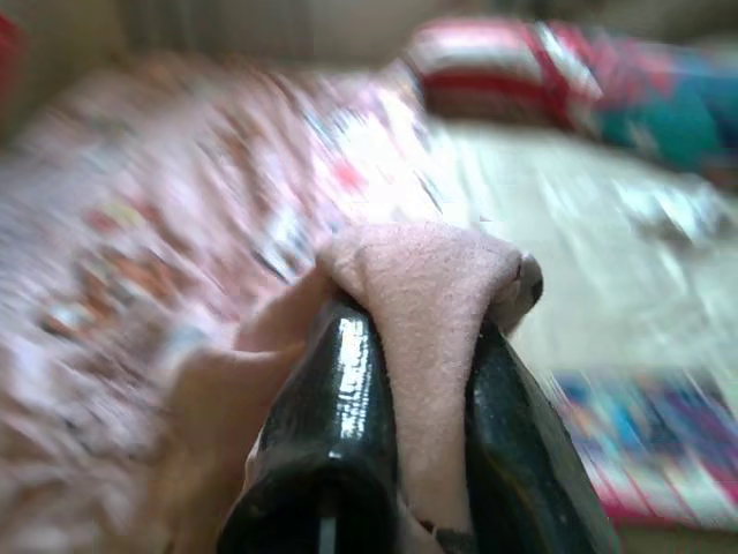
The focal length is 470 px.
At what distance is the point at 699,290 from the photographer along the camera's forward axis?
2.435 feet

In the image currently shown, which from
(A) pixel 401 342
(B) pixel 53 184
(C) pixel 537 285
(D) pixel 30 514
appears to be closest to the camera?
(A) pixel 401 342

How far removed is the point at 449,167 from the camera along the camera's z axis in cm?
101.5

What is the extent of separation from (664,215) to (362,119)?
27.39 inches

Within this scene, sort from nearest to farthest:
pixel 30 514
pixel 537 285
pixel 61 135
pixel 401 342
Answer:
pixel 401 342, pixel 537 285, pixel 30 514, pixel 61 135

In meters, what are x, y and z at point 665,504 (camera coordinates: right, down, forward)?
(0.300, 0.233, 0.453)

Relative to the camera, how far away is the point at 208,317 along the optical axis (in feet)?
1.912

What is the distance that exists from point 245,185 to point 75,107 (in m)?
0.521

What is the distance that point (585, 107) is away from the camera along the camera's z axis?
1035mm

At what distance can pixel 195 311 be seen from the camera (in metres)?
0.587

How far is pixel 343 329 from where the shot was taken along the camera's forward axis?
6.3 centimetres

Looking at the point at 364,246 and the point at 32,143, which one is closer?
the point at 364,246

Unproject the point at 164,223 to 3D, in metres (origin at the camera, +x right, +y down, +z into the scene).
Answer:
(-0.321, -0.076, 0.729)

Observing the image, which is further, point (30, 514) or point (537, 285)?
point (30, 514)

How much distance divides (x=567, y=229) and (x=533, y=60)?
47.7 centimetres

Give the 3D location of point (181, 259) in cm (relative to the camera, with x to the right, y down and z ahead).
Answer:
(-25.1, -1.7, 62.4)

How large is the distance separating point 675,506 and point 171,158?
0.980m

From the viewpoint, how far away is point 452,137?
44.99 inches

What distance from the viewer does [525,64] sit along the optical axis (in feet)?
3.577

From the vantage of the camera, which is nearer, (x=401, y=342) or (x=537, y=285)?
(x=401, y=342)

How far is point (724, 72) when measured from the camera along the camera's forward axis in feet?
3.009

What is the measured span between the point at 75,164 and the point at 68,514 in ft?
2.241
